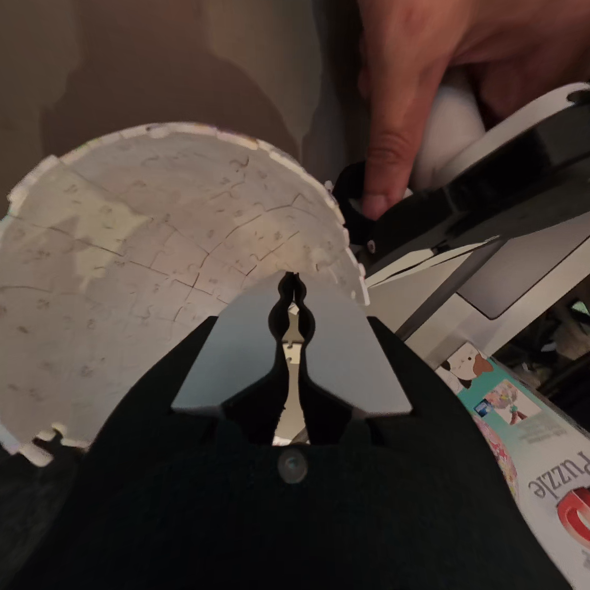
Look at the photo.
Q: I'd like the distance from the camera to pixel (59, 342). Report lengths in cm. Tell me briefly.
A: Depth: 9.3 centimeters.
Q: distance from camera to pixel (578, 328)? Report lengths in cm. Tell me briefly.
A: Roughly 174.2 centimeters.
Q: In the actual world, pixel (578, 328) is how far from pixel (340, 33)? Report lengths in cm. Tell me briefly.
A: Somewhere around 257.5 centimeters.
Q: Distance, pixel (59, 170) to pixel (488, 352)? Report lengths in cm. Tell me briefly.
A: Around 43.1 centimeters, point to point.
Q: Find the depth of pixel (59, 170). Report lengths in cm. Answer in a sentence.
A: I'd say 6.6 centimeters.
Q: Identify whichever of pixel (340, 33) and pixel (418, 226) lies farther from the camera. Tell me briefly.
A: pixel (340, 33)
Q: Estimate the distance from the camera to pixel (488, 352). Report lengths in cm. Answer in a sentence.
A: Pixel (488, 352) sits about 33.1 centimeters away.
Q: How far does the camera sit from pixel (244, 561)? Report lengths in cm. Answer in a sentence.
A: It's roughly 3.8 centimeters from the lens.
